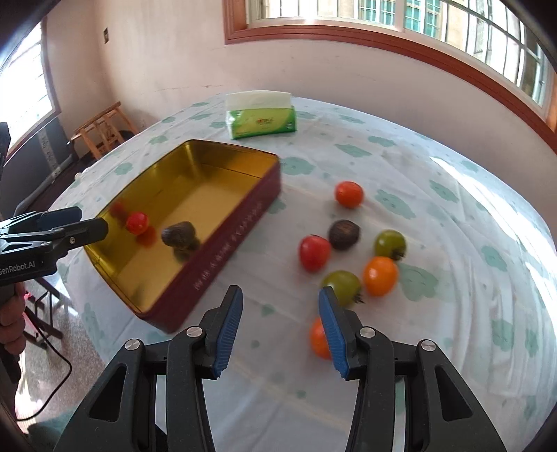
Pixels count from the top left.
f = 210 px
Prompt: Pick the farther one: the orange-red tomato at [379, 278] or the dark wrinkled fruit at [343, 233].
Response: The dark wrinkled fruit

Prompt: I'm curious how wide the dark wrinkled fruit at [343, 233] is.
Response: About 3.3 centimeters

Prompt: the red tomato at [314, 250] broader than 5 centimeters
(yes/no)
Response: No

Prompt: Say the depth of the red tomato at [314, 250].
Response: About 19.8 centimeters

